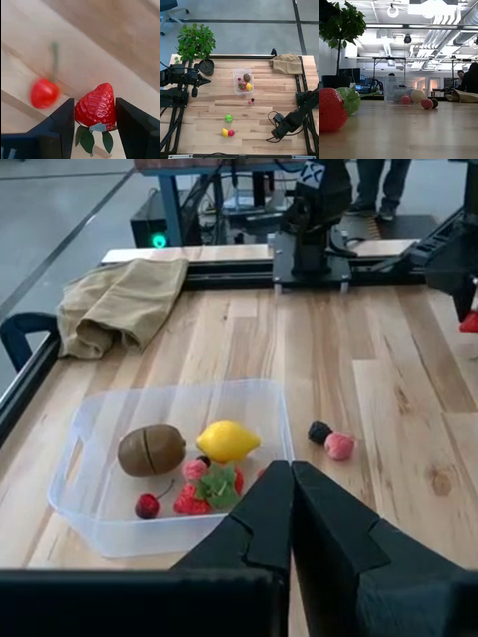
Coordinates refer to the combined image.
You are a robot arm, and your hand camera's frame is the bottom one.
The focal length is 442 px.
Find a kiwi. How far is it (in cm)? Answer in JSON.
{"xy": [152, 447], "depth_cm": 42.6}
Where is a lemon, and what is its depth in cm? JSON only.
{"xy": [228, 442], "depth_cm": 42.7}
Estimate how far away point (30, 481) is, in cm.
45.8
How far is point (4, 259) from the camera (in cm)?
301.5
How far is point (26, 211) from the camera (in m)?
3.721
